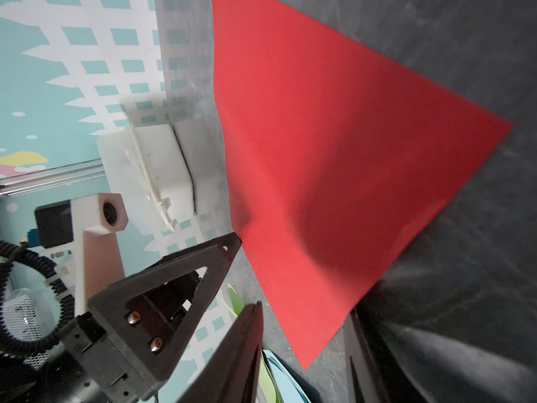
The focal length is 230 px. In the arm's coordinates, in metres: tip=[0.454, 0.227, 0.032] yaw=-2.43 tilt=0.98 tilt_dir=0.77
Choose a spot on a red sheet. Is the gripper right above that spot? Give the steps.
Red sheet: pixel (356, 147)
Spot straight below the gripper: (338, 297)
Gap right in the picture: about 0.001 m
Gap up in the picture: about 0.067 m
Picture right, in the arm's axes = (cos(yaw), sin(yaw)) = (cos(-2.43), sin(-2.43)) = (-0.757, -0.653)
Picture up, in the arm's axes = (-sin(yaw), cos(yaw)) = (0.653, -0.757)
Move = gap right * picture right + gap up * picture up = 0.001 * (-0.757, -0.653) + 0.067 * (0.653, -0.757) = (0.043, -0.051) m
Goal = tip + move = (0.454, 0.227) + (0.043, -0.051) = (0.497, 0.176) m
Distance to move = sqrt(0.043^2 + (-0.051)^2) = 0.067 m
Lined up (within 0.02 m)? 0.067 >= 0.02, so no
